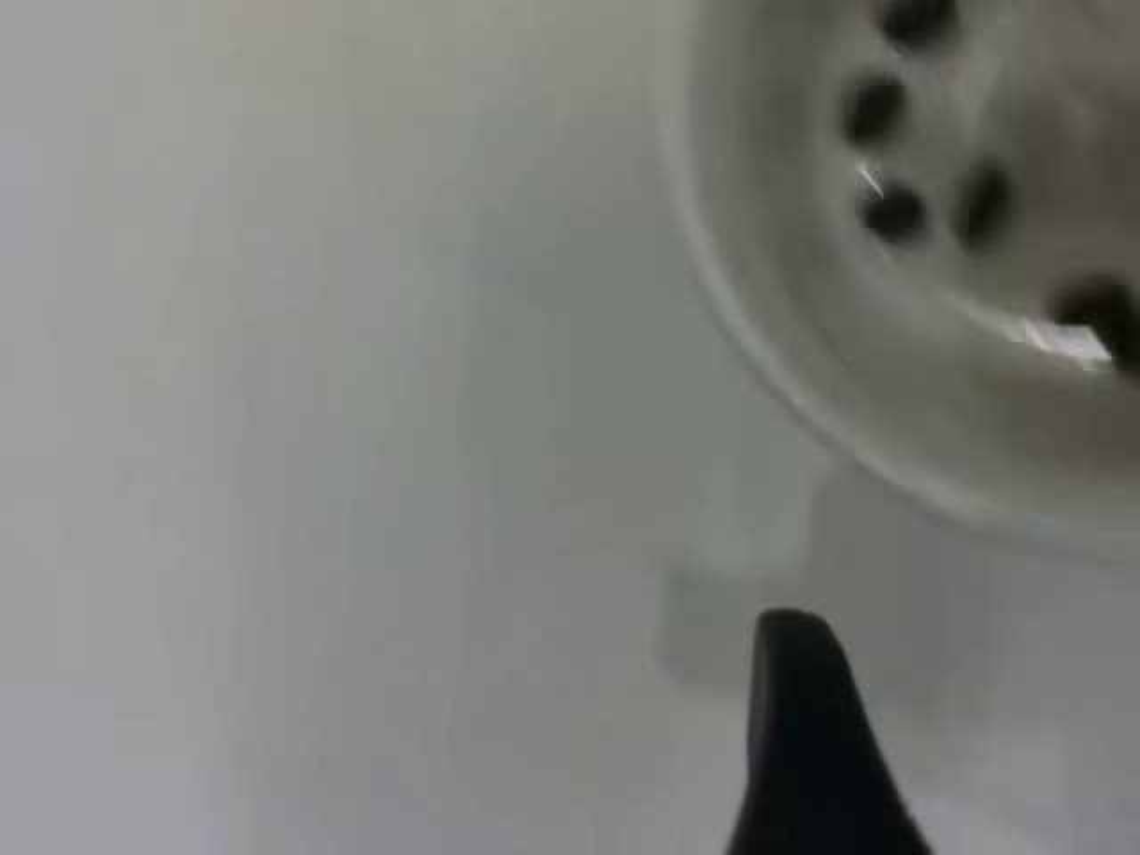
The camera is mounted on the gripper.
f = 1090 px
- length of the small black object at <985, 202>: 11 mm.
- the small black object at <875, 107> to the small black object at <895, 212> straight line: 15 mm.
